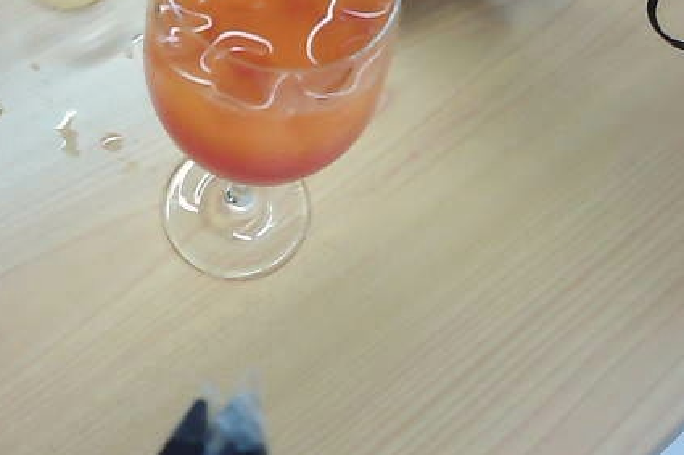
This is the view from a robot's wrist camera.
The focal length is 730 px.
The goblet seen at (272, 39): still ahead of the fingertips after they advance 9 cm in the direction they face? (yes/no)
Yes
